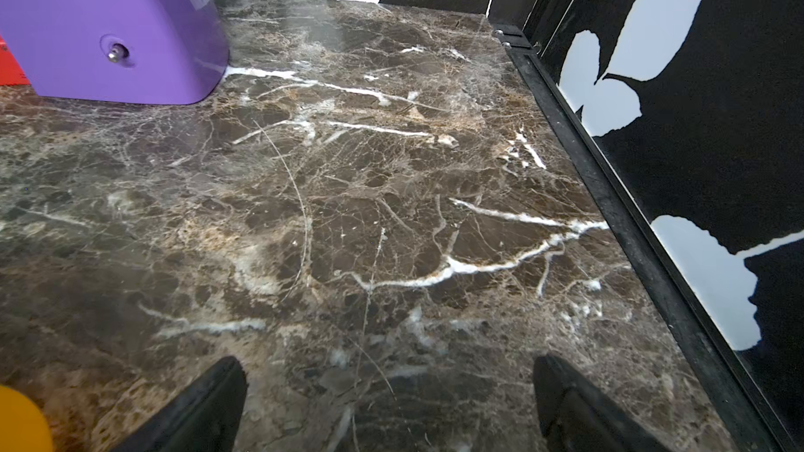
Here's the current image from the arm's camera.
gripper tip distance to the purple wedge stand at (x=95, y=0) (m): 0.238
